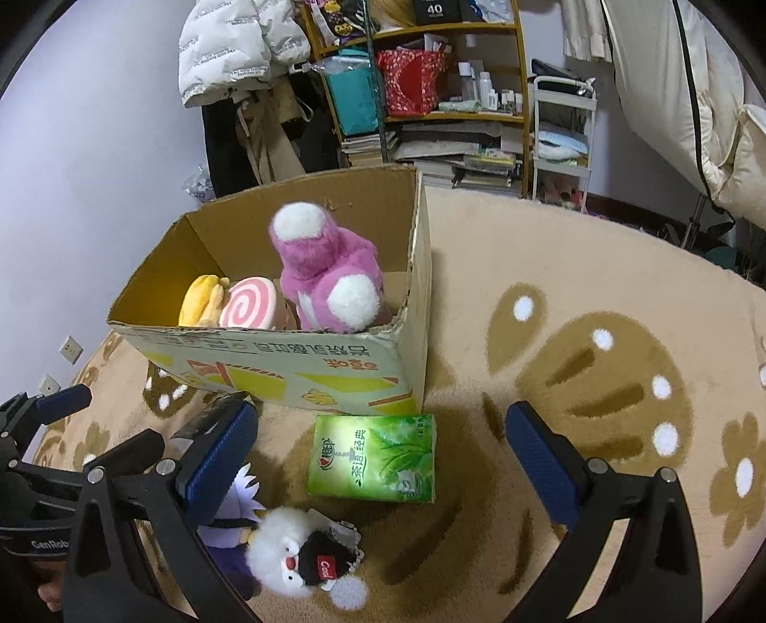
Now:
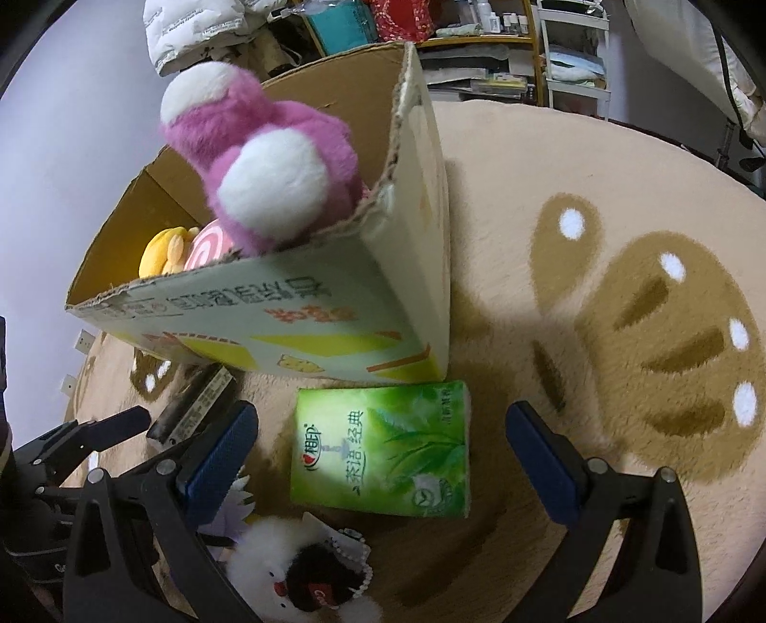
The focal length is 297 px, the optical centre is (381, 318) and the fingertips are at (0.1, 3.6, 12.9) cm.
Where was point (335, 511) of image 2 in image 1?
[338, 502]
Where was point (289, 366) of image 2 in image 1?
[311, 399]
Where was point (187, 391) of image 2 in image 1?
[209, 413]
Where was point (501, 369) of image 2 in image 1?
[458, 410]
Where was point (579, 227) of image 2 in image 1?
[528, 311]
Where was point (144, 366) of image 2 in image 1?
[160, 386]
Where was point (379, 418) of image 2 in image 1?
[376, 434]
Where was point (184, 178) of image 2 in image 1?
[218, 232]
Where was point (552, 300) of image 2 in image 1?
[499, 365]
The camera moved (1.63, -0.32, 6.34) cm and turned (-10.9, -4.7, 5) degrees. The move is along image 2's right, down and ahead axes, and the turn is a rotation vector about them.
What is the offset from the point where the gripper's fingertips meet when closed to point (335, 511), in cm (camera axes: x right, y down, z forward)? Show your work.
Match in image 1: (338, 502)
Lens distortion: too large to triangulate
Depth by eye: about 12.3 cm
Right of the camera: about -2.3 cm
Down from the camera: about 9.6 cm
Offset = (right, down, depth) - fingertips = (-2.3, 9.6, 12.3) - (0.1, 3.6, 12.9) = (-2.4, 6.0, -0.6) cm
Is that point where the fingertips would close? no
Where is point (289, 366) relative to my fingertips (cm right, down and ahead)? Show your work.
Match in image 1: (311, 399)
Lens distortion: small
Corrected for the turn = (311, 399) rotated by (10.9, 4.7, -5) degrees = (343, 344)
Shift in x = 343 - 289 = 54 px
Pixels from centre = 343 - 381 = -38 px
Depth = (focal length * move right - pixels from centre * move ahead) / shift = (297 * 1.63 - (-38) * 6.34) / 54 = (484.11 - (-240.92)) / 54 = 725.03 / 54 = 13.4 cm
Right of the camera: about -4.3 cm
Down from the camera: about 2.3 cm
Offset = (right, down, depth) - fingertips = (-4.3, 2.3, 13.4) - (0.1, 3.6, 12.9) = (-4.4, -1.3, 0.5) cm
Is that point where the fingertips would close? maybe
